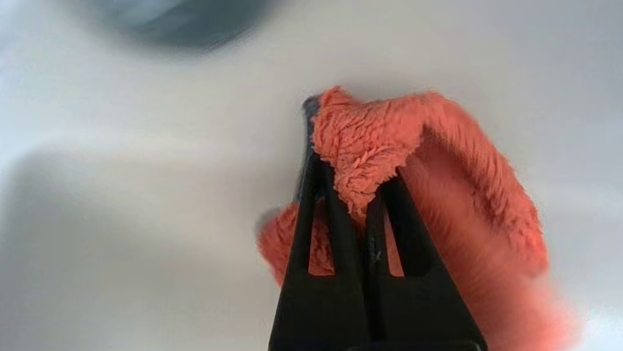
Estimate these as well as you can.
Say the depth of pixel 93,274. The depth is 170 mm.
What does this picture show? A black gripper is pinching a fluffy orange-red cloth above a pale, blurry surface, with part of a dark greyish-green rounded object at the top edge.
How far from the camera would you say the spot seen at 107,223 is? Somewhere near 173 mm.
What's the distance from my viewpoint to pixel 566,75? 168 mm or so.
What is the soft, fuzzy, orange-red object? A piece of cloth
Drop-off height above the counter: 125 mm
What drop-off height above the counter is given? The drop-off height given is 125 mm above the counter.
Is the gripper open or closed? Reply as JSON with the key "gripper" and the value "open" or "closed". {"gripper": "closed"}
Are the camera and pixel 261,100 separated by more than 110 mm? Answer yes or no. yes
